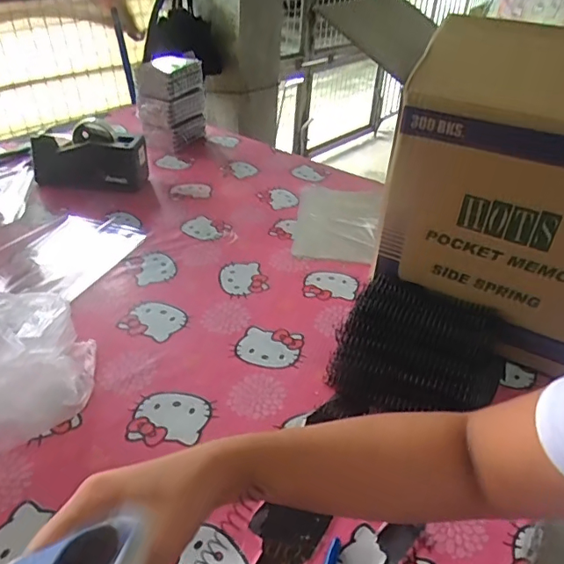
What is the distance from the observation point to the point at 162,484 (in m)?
0.301

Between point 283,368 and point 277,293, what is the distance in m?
0.150

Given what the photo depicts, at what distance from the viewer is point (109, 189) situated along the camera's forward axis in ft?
3.200

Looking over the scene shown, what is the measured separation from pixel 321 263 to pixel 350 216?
16.7 cm

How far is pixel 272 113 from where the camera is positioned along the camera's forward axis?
2400 mm

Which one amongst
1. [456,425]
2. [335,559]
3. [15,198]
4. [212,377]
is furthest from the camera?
[15,198]

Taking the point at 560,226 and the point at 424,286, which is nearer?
the point at 560,226

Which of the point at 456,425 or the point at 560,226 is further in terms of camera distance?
the point at 560,226

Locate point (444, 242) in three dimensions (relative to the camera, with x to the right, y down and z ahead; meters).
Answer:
(0.195, -0.047, 0.606)

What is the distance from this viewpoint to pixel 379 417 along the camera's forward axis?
0.370 meters

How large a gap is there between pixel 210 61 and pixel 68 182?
1.460m

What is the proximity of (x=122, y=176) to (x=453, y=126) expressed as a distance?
0.646 m

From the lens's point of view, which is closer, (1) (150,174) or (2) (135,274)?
(2) (135,274)

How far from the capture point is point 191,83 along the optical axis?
1.171 metres

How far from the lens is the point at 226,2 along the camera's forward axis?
6.692ft

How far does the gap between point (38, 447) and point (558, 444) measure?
465 mm

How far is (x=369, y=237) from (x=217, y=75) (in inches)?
67.82

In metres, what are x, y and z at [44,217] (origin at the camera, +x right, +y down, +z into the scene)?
(-0.424, -0.115, 0.900)

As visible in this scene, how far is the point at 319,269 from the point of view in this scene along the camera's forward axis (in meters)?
0.793

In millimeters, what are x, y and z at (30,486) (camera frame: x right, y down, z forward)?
(-235, 190, 469)

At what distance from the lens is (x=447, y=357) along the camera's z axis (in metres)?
0.555

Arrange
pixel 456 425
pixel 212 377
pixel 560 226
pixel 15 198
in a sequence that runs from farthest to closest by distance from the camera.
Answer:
1. pixel 15 198
2. pixel 212 377
3. pixel 560 226
4. pixel 456 425

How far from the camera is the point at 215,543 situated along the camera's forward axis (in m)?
0.435
